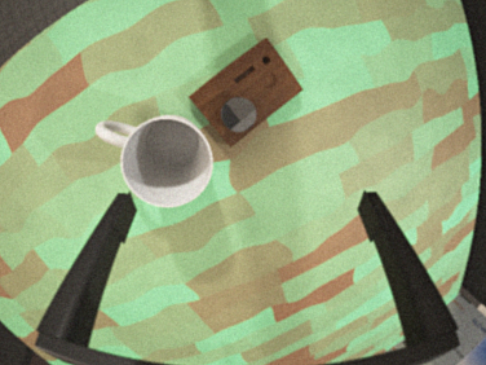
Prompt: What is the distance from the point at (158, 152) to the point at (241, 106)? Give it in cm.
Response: 10.2 cm

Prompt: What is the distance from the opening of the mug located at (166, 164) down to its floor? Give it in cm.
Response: 7.8 cm

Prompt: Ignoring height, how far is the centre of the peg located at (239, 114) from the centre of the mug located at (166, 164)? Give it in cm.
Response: 7.7 cm

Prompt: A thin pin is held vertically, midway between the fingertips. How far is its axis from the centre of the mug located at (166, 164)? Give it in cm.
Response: 4.5 cm

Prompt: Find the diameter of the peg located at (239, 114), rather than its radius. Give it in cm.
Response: 3.6 cm

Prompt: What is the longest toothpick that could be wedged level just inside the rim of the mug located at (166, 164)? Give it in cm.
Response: 7.3 cm

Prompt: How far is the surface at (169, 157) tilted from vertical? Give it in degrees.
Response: 90°

